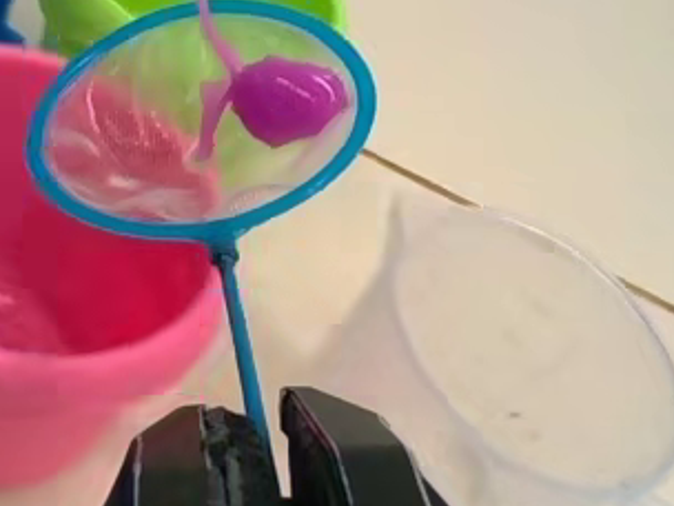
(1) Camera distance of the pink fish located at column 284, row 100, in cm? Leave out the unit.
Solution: 19.6
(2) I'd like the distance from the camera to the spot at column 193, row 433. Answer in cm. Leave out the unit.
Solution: 7.8
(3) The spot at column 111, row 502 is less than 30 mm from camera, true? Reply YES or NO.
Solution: NO
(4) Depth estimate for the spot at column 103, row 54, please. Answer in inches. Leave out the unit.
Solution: 7.9
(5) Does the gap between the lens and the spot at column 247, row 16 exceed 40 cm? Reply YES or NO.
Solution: NO
